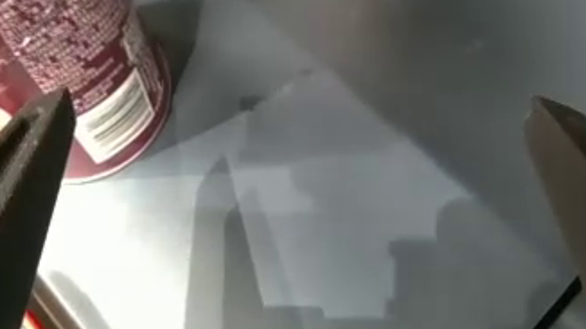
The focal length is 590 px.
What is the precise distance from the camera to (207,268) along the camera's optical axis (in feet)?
0.627

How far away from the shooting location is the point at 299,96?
0.215 meters

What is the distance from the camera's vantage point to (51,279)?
0.190 meters

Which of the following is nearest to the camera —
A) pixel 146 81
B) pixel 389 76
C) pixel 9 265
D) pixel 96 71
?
pixel 9 265

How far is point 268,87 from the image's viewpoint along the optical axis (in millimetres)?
216

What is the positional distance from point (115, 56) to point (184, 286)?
3.11 inches

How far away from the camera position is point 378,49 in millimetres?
223

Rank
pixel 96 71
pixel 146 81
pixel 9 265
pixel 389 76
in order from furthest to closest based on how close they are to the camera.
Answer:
pixel 389 76 > pixel 146 81 > pixel 96 71 > pixel 9 265

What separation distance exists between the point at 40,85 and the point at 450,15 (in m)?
0.159

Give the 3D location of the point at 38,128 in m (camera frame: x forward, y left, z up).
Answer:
(0.100, 0.045, 0.006)

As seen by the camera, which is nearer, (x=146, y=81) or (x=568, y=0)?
(x=146, y=81)

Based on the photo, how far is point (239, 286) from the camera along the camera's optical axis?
18.9 cm

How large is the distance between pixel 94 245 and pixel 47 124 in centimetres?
10.0

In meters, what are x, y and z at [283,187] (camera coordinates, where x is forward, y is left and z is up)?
(0.202, 0.004, -0.008)

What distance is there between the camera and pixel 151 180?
20.2cm

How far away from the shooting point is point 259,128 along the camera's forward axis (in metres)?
0.210

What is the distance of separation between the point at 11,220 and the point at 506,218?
0.161 meters

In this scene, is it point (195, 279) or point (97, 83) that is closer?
point (97, 83)

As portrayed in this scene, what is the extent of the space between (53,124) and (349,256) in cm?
11.5

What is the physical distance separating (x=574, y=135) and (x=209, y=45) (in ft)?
0.491

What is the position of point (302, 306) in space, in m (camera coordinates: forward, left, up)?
(0.188, -0.003, -0.045)

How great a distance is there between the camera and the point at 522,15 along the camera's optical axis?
0.230 m

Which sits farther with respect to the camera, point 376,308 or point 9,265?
point 376,308
